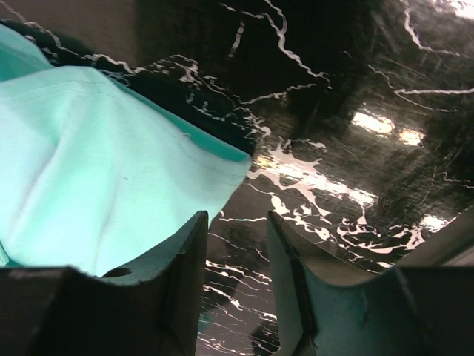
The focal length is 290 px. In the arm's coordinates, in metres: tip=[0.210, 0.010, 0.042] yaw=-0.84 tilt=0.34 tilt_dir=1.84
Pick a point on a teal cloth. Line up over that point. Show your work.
Teal cloth: pixel (106, 172)
Where the gripper would land: (254, 177)
Gap right in the picture ≈ -0.099 m
Gap up in the picture ≈ -0.010 m
Picture right, in the arm's axes = (cos(yaw), sin(yaw)) = (cos(-0.84), sin(-0.84)) = (0.667, -0.745)
Picture up, in the arm's axes = (-sin(yaw), cos(yaw)) = (0.745, 0.667)
Move = gap right * picture right + gap up * picture up = -0.099 * (0.667, -0.745) + (-0.010) * (0.745, 0.667) = (-0.073, 0.067) m
Target = tip + move = (0.210, 0.010) + (-0.073, 0.067) = (0.137, 0.077) m
Length of the move = sqrt((-0.073)^2 + 0.067^2) = 0.099 m
Already lined up (within 0.02 m)? 0.099 >= 0.02, so no
